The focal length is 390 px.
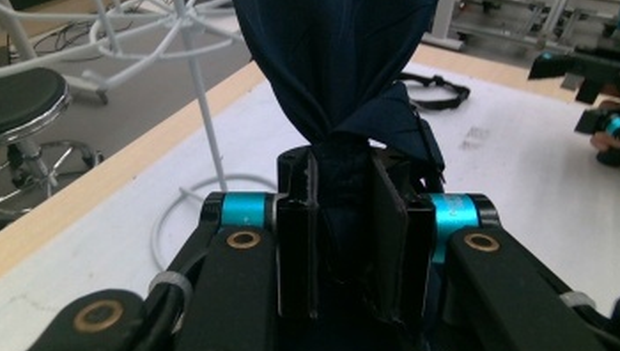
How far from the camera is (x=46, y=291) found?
315 mm

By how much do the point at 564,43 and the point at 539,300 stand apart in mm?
2349

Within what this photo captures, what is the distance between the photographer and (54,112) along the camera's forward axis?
947mm

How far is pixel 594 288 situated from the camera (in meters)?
0.317

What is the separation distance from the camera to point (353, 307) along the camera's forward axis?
3.45 inches

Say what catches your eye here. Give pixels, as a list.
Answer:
- bow tie (335, 55)

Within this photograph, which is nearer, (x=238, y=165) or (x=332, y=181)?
(x=332, y=181)

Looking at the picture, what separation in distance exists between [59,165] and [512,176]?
1.328 m

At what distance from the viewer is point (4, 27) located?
1522mm

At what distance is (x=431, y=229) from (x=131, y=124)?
1.698m

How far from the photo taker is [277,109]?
1.638 ft

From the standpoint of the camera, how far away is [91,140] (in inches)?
58.81

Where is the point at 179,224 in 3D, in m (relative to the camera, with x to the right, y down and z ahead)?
(-0.124, 0.046, 0.366)

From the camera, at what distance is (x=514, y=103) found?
1.665 ft

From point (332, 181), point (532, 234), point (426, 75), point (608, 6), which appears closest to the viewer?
point (332, 181)

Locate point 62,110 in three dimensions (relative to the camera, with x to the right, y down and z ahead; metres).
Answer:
(-0.644, -0.169, 0.979)

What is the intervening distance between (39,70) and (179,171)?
91.5 cm

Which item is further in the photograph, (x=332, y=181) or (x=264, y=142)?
(x=264, y=142)
